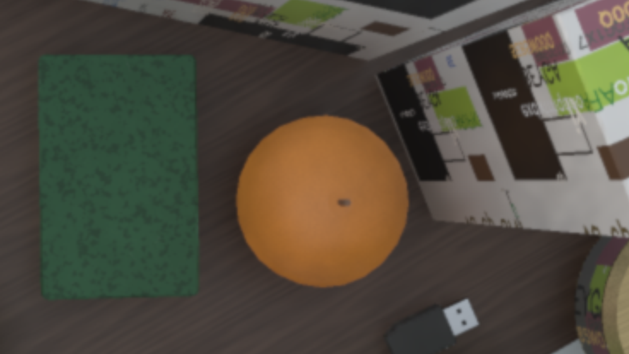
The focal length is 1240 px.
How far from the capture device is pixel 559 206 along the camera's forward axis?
1.280ft

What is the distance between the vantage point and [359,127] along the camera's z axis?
1.552 feet

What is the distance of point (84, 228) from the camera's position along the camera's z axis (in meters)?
0.468

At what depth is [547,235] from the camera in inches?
21.04

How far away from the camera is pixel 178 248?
1.562 feet

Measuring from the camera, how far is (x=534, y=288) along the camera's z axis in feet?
1.749

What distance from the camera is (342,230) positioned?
454 millimetres

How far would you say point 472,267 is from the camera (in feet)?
1.730
